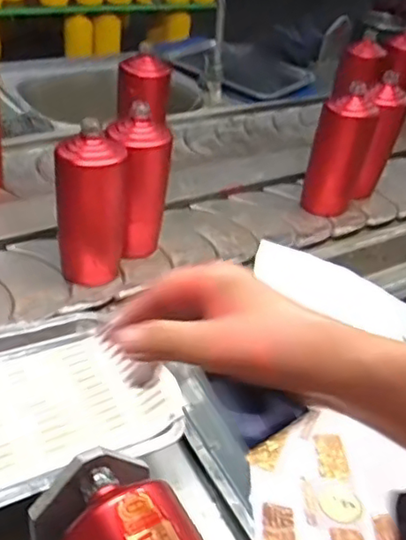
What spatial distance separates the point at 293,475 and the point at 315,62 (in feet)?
4.68

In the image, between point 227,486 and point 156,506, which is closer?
point 156,506

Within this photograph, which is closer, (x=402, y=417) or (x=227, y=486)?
(x=402, y=417)

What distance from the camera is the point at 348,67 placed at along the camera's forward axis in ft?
4.16

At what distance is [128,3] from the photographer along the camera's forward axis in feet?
6.54

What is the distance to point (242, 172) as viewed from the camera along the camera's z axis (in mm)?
1068

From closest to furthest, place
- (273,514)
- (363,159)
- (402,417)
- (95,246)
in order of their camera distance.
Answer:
1. (402,417)
2. (273,514)
3. (95,246)
4. (363,159)

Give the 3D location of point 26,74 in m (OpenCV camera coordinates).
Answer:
(-0.412, -0.447, 1.425)

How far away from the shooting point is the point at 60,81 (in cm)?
142.3

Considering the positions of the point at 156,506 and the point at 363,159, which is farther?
the point at 363,159

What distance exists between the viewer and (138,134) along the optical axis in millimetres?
758

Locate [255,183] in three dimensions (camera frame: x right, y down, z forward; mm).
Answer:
(86, -142, 1057)

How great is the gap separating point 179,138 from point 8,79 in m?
0.50

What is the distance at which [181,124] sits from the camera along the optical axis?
4.108 ft

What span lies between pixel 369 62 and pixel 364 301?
644 mm

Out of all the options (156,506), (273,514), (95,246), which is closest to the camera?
(156,506)

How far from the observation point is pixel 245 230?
94.5 centimetres

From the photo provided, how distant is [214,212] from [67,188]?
0.32 m

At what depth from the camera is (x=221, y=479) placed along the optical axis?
0.54m

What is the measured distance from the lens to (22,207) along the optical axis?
0.90 metres

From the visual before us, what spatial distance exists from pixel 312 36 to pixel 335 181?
3.325 ft

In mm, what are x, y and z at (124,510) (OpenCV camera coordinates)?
(-50, 152, 357)

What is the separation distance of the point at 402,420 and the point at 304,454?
30.9 centimetres
